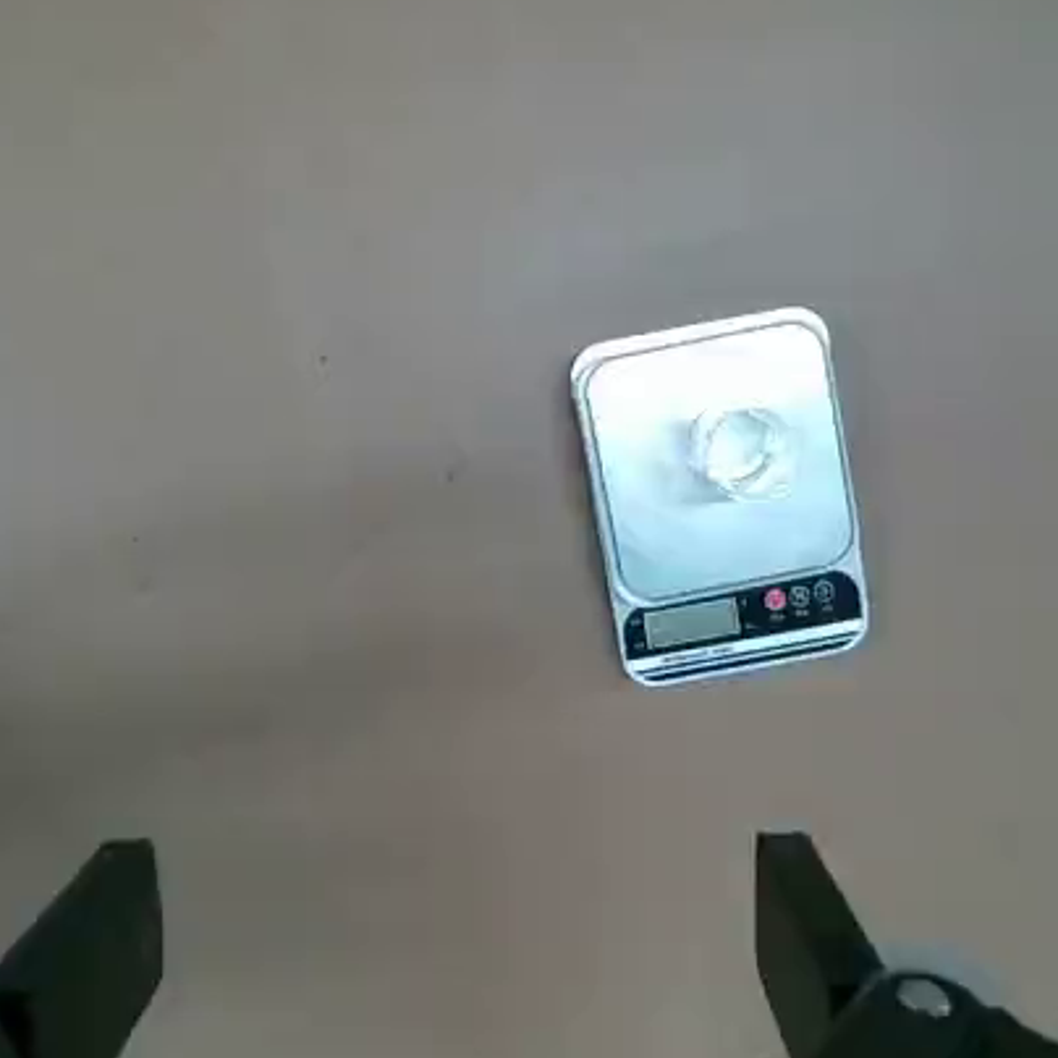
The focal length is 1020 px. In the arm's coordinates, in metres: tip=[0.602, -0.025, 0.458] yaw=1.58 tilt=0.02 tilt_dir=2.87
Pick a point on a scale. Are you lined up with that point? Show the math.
Scale: pixel (721, 491)
Going straight down, the gripper lands at: (507, 502)
Error right in the image ≈ 0.121 m
Error up in the image ≈ 0.009 m
Image right, in the arm's axes = (cos(yaw), sin(yaw)) = (cos(1.58), sin(1.58)) = (-0.009, 1.000)
Image up, in the arm's axes = (-sin(yaw), cos(yaw)) = (-1.000, -0.009)
Move = error right × image right + error up × image up = 0.121 × (-0.009, 1.000) + 0.009 × (-1.000, -0.009) = (-0.010, 0.121) m
Goal = tip + move = (0.602, -0.025) + (-0.010, 0.121) = (0.592, 0.096) m
Length of the move = √((-0.010)² + 0.121²) = 0.121 m
Lined up (within 0.02 m)? 0.121 ≥ 0.02, so no
